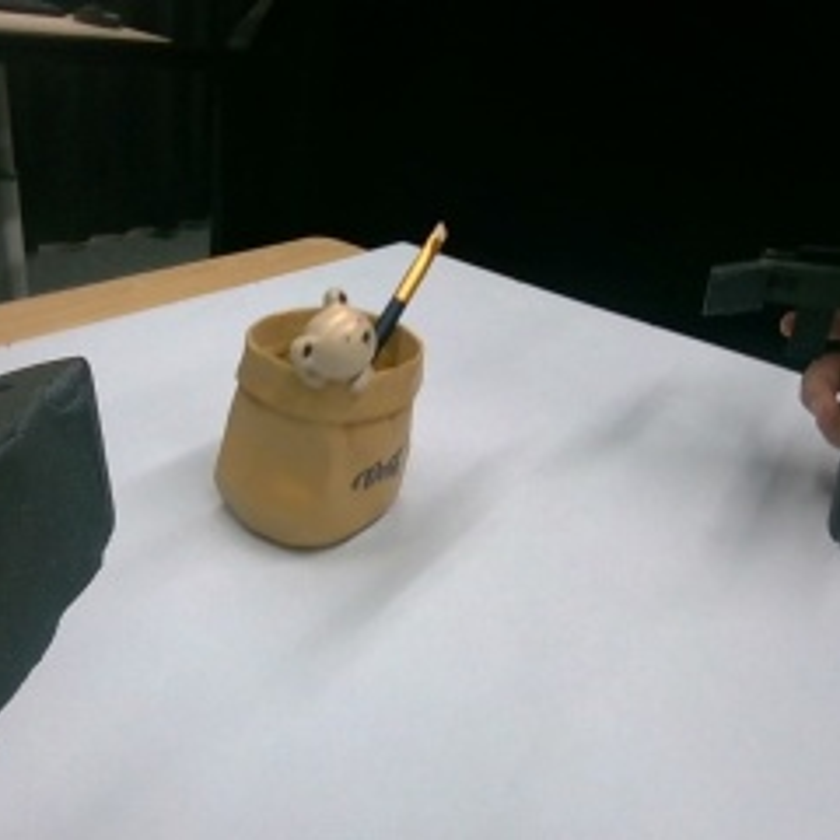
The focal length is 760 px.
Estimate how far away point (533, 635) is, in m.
0.292
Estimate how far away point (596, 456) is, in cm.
42.5
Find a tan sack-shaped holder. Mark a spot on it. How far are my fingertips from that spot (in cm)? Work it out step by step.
Where the fingertips would meet: pixel (484, 433), depth ≈ 11.2 cm
Tan sack-shaped holder: pixel (316, 446), depth ≈ 29.2 cm
Ahead = object depth − fingertip depth = 29.2 − 11.2 = 18.0 cm
Right of the fingertips ≈ -4.8 cm
Down from the fingertips ≈ 0.8 cm
Straight-line distance = √(ahead² + right² + down²) = √(18.0² + (-4.8)² + 0.8²) = 18.6 cm
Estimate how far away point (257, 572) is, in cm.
30.0
